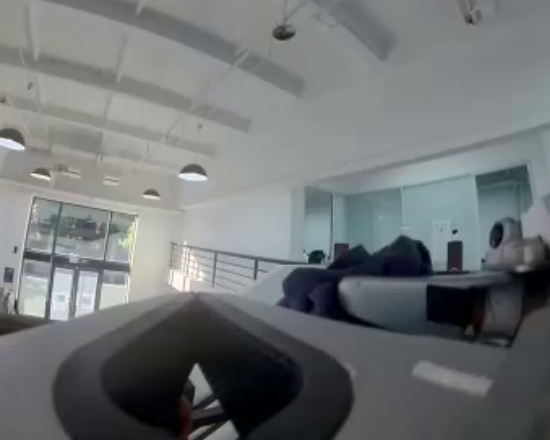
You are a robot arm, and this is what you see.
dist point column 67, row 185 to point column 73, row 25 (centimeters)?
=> 378.6 centimeters
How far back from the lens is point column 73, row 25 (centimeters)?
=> 138.5 centimeters
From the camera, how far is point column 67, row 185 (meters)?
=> 3.932 meters
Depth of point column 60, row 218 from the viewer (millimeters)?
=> 4113 millimeters
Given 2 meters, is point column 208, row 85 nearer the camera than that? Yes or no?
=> No
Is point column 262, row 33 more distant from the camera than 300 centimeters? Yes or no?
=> No
